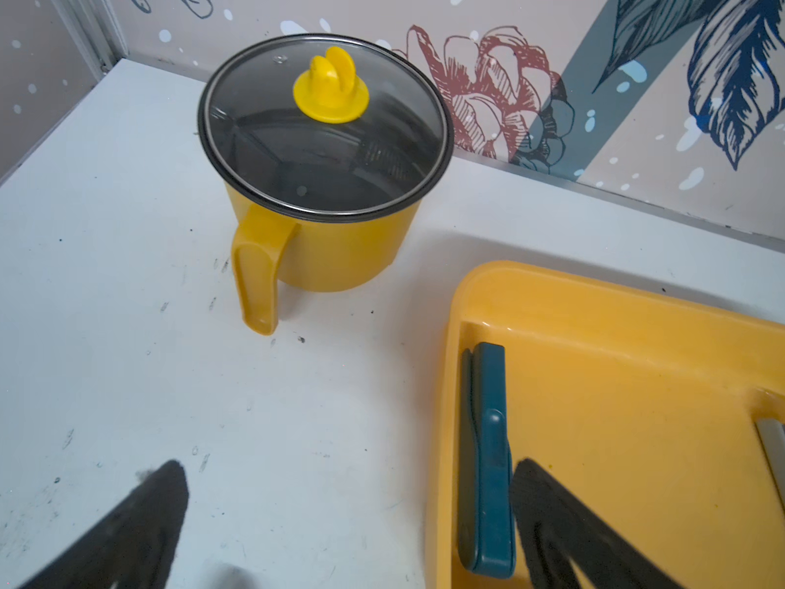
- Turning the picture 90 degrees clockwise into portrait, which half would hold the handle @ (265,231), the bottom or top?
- top
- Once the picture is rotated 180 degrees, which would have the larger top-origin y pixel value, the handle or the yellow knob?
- the yellow knob
